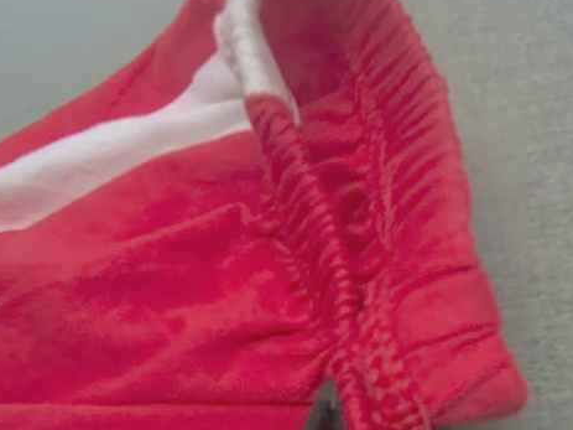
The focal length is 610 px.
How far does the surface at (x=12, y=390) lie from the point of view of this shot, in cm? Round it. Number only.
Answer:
12
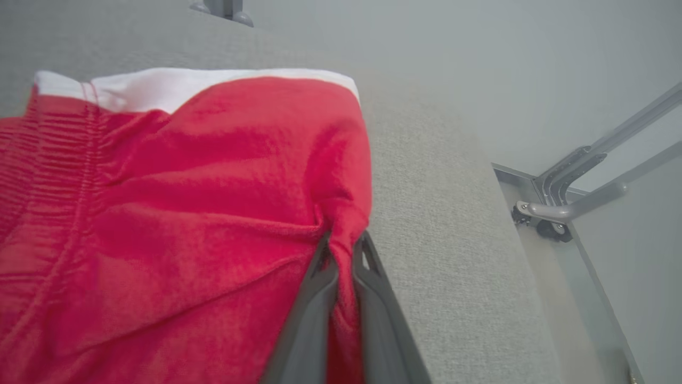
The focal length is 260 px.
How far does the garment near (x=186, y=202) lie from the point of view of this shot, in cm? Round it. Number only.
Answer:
11
